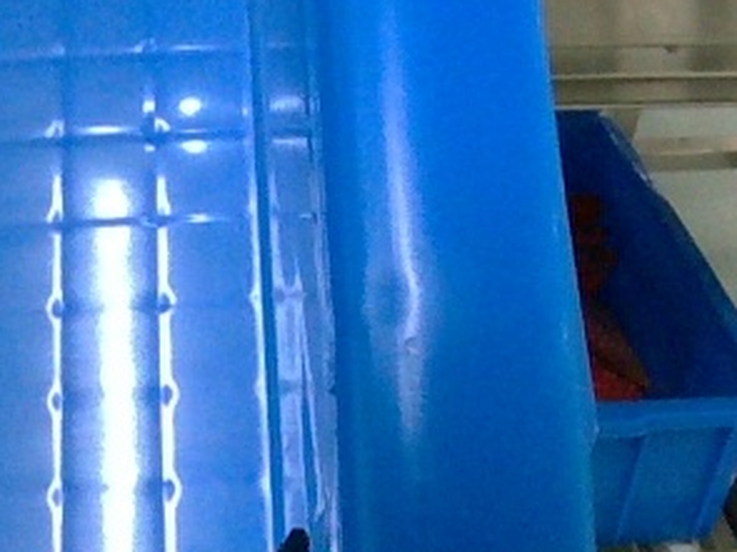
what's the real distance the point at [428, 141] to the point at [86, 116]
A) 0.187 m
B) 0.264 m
A

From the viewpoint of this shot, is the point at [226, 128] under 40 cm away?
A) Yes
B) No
A

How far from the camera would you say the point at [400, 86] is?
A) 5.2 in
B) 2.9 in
B

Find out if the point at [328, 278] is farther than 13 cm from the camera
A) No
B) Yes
A

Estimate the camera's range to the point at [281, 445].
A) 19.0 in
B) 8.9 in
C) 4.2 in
B

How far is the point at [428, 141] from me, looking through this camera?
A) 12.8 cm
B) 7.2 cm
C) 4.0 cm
B

